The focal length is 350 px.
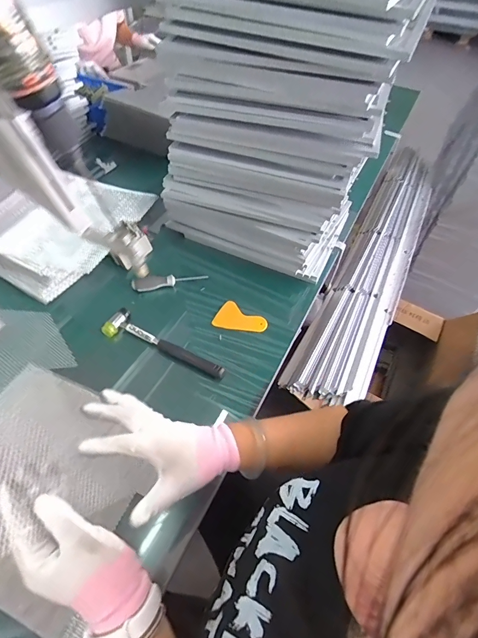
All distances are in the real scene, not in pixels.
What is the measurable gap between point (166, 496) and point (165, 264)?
0.63m

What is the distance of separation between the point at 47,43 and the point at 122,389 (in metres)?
0.99

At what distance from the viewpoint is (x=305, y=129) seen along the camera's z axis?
1.836ft

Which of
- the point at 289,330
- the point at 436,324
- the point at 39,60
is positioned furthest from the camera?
the point at 436,324

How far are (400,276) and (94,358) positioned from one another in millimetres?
989

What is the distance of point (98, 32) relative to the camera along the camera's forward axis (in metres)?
1.52

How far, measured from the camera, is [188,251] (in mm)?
863

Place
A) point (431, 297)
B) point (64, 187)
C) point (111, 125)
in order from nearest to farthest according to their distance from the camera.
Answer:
point (64, 187) < point (111, 125) < point (431, 297)

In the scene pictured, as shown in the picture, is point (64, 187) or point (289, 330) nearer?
point (64, 187)

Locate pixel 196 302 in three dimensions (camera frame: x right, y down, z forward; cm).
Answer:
(-12.0, -4.6, 99.3)

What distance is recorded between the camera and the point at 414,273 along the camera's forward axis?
1.53 metres

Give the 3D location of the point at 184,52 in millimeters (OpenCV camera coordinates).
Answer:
(-83, -404, 533)

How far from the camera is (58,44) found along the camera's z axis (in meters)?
0.90

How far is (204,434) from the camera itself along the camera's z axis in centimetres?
43.8

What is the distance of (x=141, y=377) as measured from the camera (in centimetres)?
120.4

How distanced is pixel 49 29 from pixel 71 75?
10.9 centimetres

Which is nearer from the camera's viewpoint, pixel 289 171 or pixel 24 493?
pixel 24 493

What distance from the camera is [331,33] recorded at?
43.4 cm

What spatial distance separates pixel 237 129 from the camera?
0.59m

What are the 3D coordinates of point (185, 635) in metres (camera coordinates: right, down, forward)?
(-0.088, 0.525, 0.584)

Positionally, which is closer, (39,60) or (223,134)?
(39,60)

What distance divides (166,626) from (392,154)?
4.460 ft

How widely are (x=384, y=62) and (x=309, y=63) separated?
94mm
